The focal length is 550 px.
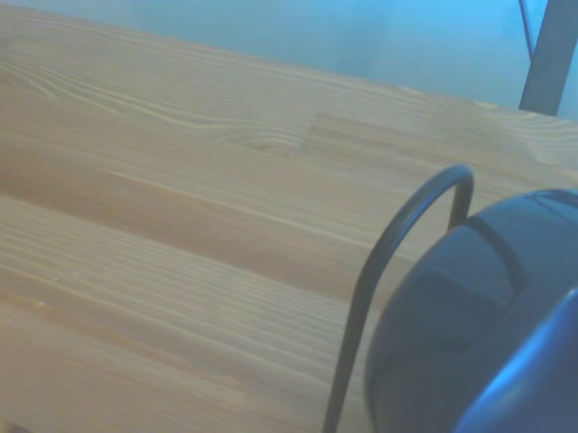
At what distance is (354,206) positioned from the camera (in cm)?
30.3

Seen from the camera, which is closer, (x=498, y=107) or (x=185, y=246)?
(x=185, y=246)

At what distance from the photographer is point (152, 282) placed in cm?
27.6

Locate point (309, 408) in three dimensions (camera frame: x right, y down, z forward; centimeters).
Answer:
(0.9, 8.0, 23.5)

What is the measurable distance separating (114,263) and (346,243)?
0.391 ft

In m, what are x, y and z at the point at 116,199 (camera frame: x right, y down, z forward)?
(-0.096, -0.011, 0.312)

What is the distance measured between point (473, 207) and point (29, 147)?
10.37 inches

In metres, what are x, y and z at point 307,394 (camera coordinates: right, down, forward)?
(0.009, 0.076, 0.239)

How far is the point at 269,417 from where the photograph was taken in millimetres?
234

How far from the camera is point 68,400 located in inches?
9.48

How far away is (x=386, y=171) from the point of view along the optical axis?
0.32 metres

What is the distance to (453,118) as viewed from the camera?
345mm

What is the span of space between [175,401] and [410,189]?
0.17 meters

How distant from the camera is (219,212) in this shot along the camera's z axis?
0.30 meters

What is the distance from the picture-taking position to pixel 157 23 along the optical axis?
0.76 m

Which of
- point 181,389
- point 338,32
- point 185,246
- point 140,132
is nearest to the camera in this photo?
point 181,389

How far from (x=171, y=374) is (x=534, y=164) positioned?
228mm

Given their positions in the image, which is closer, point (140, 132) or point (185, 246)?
point (185, 246)

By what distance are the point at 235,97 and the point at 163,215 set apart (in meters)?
0.10

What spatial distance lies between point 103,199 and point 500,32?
475 millimetres

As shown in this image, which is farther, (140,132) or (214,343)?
(140,132)

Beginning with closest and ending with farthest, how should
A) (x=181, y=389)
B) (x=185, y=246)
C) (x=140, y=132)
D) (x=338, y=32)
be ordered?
(x=181, y=389)
(x=185, y=246)
(x=140, y=132)
(x=338, y=32)

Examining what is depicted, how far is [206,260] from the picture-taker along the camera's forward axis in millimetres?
284
